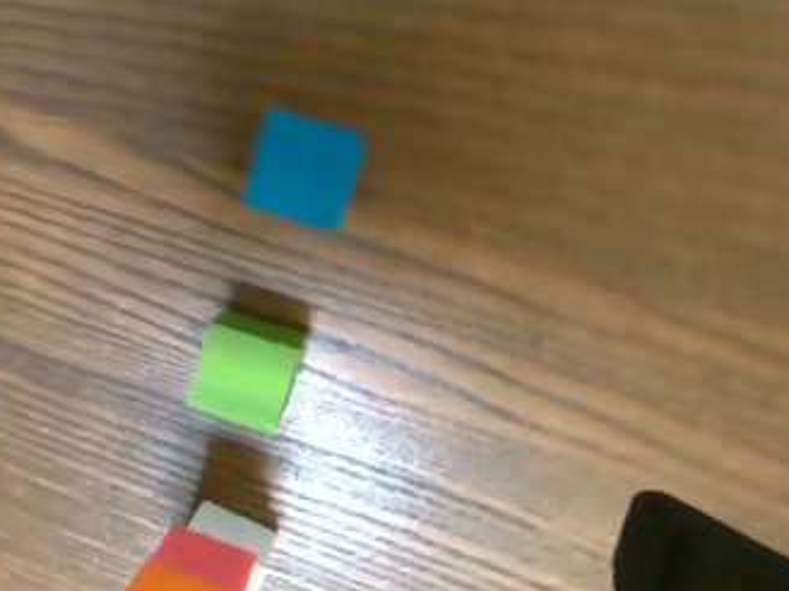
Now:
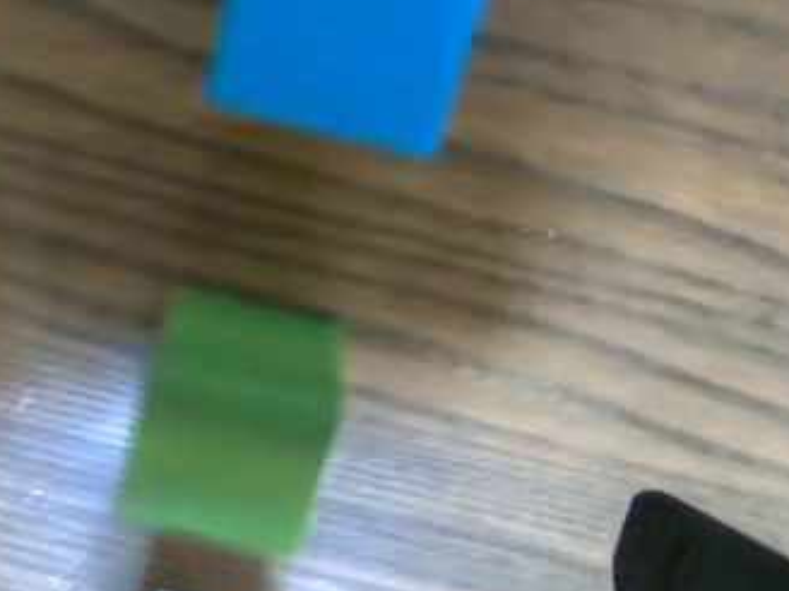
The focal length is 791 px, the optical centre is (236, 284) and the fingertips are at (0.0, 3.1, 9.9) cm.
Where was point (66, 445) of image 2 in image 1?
[160, 401]
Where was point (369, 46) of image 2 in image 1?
[307, 186]
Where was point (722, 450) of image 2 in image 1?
[524, 420]
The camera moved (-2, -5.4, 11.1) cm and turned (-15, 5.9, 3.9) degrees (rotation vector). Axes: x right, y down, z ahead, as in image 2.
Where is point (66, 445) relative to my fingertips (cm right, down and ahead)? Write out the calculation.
Same point in image 1: (160, 401)
Lens distortion: small
With the camera's turn undone = (160, 401) rotated by (15, -5.9, -3.9) degrees = (78, 201)
Disparity in y = 201 - 445 = -244 px
Pixels from centre = 201 - 284 = -83 px
Depth = (focal length × move down - pixels from centre × move ahead) / disparity = (791 × (-5.4) - (-83) × 11.1) / (-244) = (-4271.4 - (-921.3)) / (-244) = -3350.1 / (-244) = 13.7 cm
Right of the camera = (x - centre x) × depth / focal length = (66 - 236) × 13.7 / 791 = -2.9 cm
Down from the camera = (y - centre y) × depth / focal length = (445 - 284) × 13.7 / 791 = 2.8 cm
From the fingertips = (right, down, depth) - fingertips = (-2.9, 2.8, 13.7) - (0.0, 3.1, 9.9) = (-2.9, -0.3, 3.8) cm
Between the fingers? no
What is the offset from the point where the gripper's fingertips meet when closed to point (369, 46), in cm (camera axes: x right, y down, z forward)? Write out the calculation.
Same point in image 1: (307, 186)
Lens distortion: small
With the camera's turn undone = (307, 186) rotated by (15, -5.9, -3.9) degrees = (212, -38)
Disparity in x = 212 - 369 = -157 px
Pixels from centre = 212 - 236 = -24 px
Depth = (focal length × move right - pixels from centre × move ahead) / disparity = (791 × (-2) - (-24) × 11.1) / (-157) = (-1582 - (-266.4)) / (-157) = -1315.6 / (-157) = 8.4 cm
Right of the camera = (x - centre x) × depth / focal length = (369 - 236) × 8.4 / 791 = 1.4 cm
Down from the camera = (y - centre y) × depth / focal length = (46 - 284) × 8.4 / 791 = -2.5 cm
From the fingertips = (right, down, depth) - fingertips = (1.4, -2.5, 8.4) - (0.0, 3.1, 9.9) = (1.4, -5.6, -1.5) cm
Between the fingers? no
